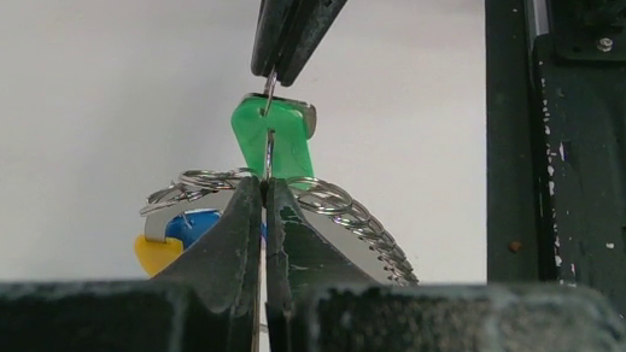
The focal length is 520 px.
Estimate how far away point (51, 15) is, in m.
0.580
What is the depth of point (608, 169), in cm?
34.9
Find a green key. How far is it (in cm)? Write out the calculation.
Pixel: (291, 119)
Edges: (236, 134), (309, 138)
Size in pixels = √((309 − 236)² + (138 − 134)²) = 73 px
True size ≈ 2.2 cm
Distance = focal length × true size ÷ size in pixels = 520 × 2.2 ÷ 73 = 15.7 cm
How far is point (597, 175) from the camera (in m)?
0.349
